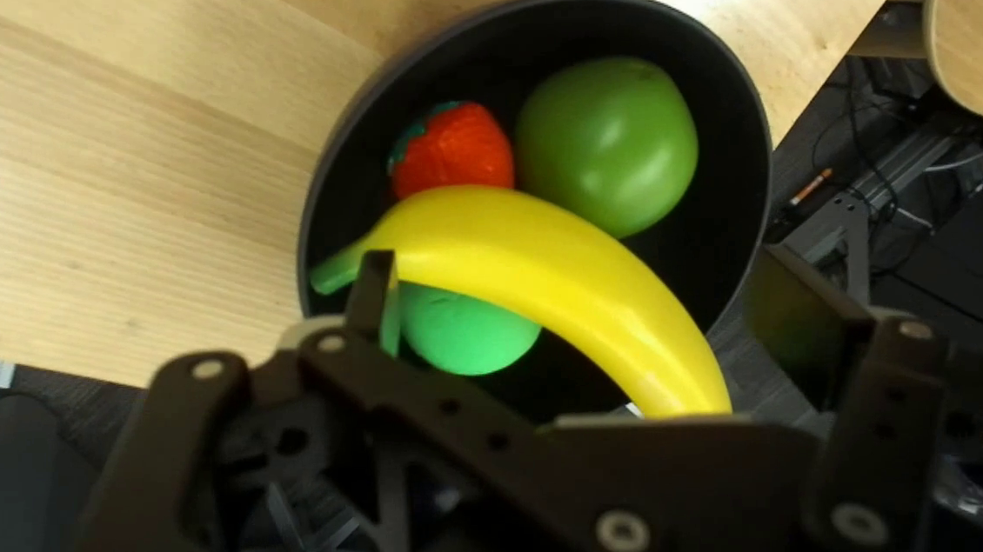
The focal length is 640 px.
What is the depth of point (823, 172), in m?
1.440
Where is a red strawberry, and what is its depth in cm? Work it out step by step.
Location: (457, 149)
Opposite edges: (403, 154), (509, 143)
Size in pixels = sqrt((509 - 403)**2 + (154 - 143)**2) = 107 px
Real size ~ 3.7 cm
Distance = focal length * real size / size in pixels = 640 * 3.7 / 107 = 22.1 cm
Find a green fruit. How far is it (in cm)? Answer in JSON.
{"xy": [608, 144], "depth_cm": 21.2}
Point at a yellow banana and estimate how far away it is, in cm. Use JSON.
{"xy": [529, 244], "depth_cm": 18.4}
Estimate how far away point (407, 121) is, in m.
0.234
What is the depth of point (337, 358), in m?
0.101
